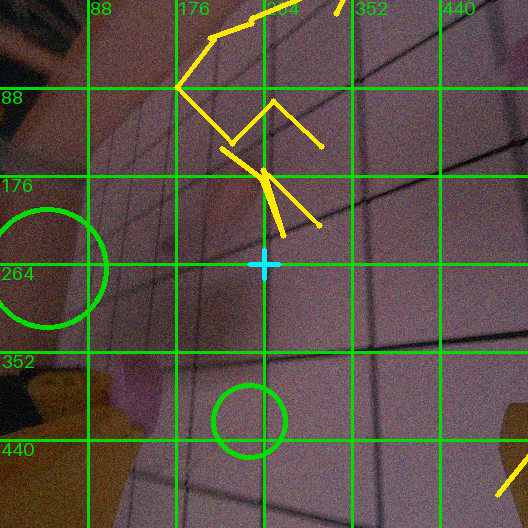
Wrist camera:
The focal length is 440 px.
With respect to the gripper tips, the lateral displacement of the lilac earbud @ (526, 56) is 4 inches right.
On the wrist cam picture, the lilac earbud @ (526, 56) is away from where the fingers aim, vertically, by 3 inches up.
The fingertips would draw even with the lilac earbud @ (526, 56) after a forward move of 7 inches.
